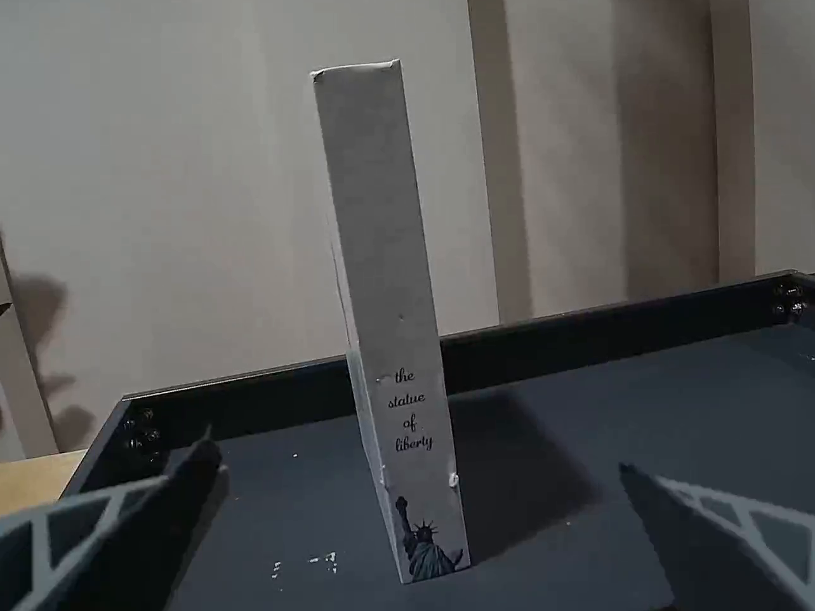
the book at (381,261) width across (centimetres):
4.3
